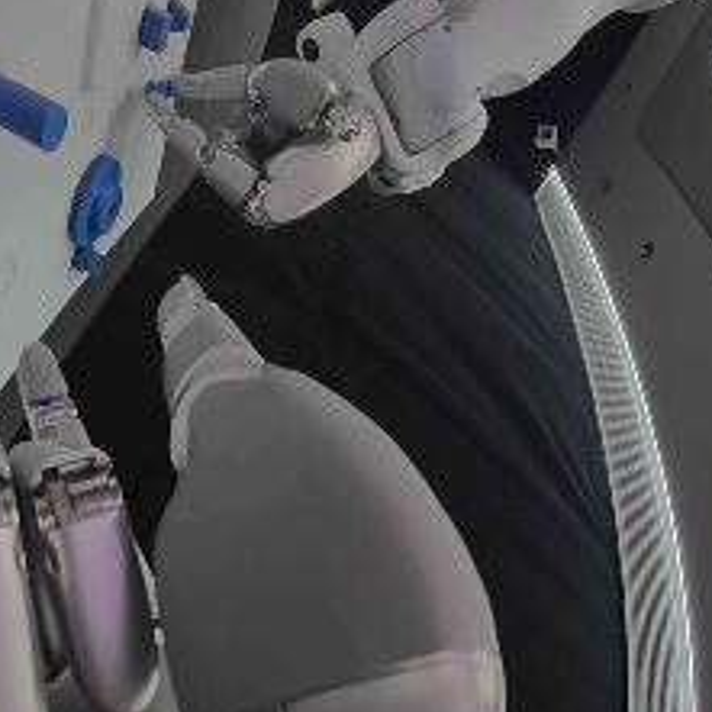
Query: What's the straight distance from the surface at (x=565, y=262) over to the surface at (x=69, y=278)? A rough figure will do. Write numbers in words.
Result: Nine feet.
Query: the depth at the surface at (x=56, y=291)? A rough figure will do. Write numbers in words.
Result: One foot.
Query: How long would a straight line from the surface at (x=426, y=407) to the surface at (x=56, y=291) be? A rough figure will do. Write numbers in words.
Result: Three feet.
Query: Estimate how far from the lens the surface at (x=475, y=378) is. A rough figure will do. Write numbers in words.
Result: Five feet.
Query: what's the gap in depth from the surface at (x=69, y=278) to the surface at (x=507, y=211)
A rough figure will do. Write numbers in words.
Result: Eight feet.
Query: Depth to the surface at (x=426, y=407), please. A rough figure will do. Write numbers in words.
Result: Four feet.
